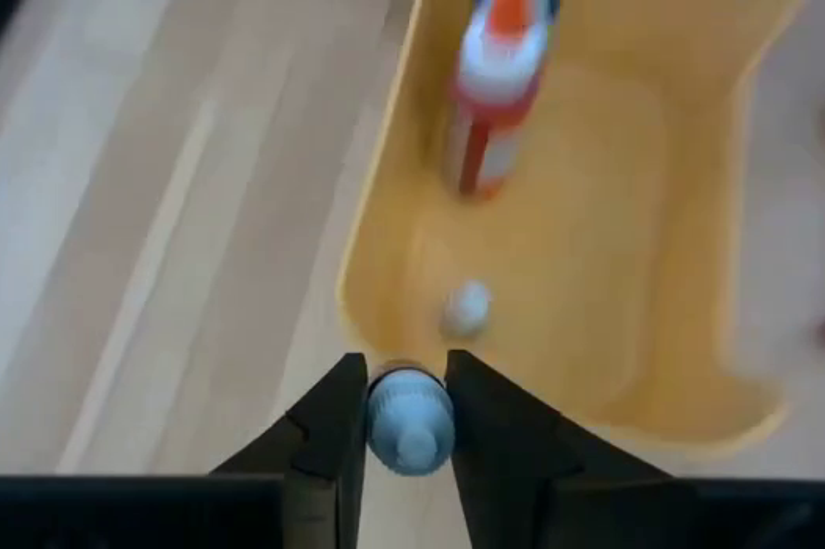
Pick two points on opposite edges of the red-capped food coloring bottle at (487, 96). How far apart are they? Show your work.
Physical span: about 3.0 cm
Opposite edges: (454, 89), (531, 105)
Apparent span = sqrt((531 - 454)^2 + (105 - 89)^2) = 79 px
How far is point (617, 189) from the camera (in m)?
0.256
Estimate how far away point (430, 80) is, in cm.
23.3
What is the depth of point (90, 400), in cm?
24.8
